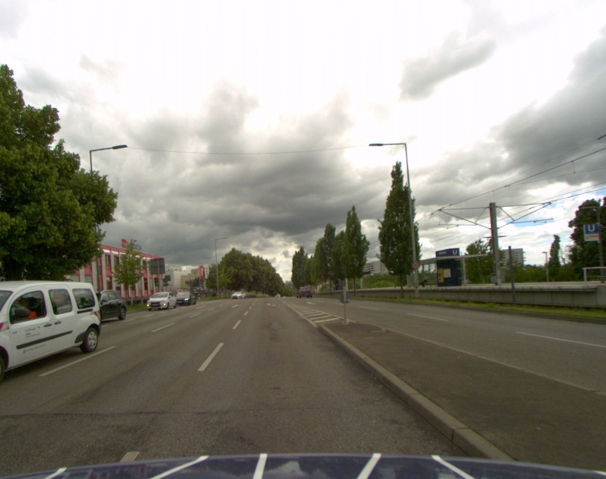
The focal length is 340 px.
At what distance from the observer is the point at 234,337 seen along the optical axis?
34.1ft

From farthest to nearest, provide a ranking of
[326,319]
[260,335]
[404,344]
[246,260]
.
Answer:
[246,260] > [326,319] > [260,335] > [404,344]

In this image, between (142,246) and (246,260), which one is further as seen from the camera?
(246,260)

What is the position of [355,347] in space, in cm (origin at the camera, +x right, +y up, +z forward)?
(119, -253, 779)

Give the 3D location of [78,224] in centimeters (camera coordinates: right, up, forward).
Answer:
(-1024, 71, 1444)

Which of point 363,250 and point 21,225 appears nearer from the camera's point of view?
point 21,225

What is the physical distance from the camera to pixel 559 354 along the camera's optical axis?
7472 millimetres

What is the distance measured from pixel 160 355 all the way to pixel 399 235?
2177cm

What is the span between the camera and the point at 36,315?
6.89m

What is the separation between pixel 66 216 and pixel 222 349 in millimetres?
10692

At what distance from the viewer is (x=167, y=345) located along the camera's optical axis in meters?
9.11

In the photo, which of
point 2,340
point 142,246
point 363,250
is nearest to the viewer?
point 2,340

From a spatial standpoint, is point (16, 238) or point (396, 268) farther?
point (396, 268)

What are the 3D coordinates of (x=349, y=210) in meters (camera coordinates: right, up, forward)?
(4.93, 3.00, 38.90)

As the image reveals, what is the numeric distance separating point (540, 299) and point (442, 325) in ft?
42.9

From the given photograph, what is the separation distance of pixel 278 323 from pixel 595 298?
1630 cm

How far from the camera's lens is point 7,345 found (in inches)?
197

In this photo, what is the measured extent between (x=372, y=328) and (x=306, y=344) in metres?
2.92

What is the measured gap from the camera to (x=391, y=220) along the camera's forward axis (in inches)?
1077

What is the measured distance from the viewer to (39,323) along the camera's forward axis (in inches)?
235

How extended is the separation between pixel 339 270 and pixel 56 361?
36317 mm

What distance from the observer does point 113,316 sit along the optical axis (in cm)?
1591

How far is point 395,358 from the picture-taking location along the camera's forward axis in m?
6.65
